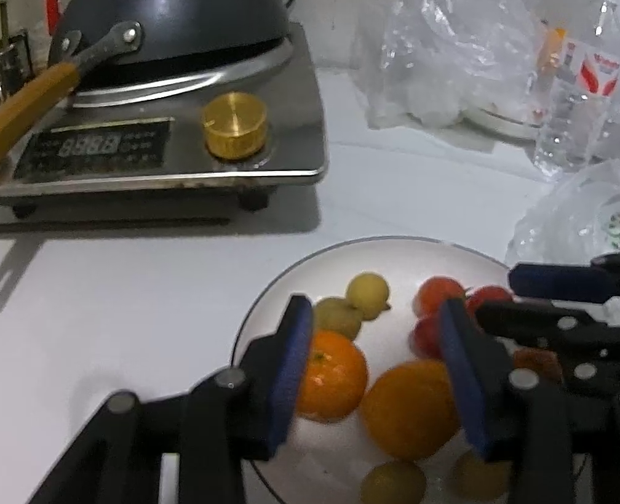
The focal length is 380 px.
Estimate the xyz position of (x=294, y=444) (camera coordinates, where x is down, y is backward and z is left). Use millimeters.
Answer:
(86, -154, 10)

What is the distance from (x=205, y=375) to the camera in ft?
0.624

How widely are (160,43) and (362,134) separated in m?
0.231

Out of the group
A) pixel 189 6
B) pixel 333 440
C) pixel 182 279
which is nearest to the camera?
pixel 333 440

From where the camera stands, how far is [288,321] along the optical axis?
0.113 m

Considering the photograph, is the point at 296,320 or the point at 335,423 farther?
the point at 335,423

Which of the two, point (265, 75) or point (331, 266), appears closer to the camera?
point (331, 266)

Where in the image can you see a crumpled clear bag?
(449, 20)

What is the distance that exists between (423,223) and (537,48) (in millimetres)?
233

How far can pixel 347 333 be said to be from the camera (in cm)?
18.3

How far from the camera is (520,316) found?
13.7cm

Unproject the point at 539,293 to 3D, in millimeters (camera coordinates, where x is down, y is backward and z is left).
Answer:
(23, -162, -113)

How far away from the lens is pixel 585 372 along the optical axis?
90 mm

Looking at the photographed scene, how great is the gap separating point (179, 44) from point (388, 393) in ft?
1.024

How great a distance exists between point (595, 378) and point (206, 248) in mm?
238

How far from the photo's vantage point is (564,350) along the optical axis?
10.7cm

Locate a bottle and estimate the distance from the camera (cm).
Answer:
[585,87], 26.8 cm

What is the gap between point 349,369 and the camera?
0.153 metres

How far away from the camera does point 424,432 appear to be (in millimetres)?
126
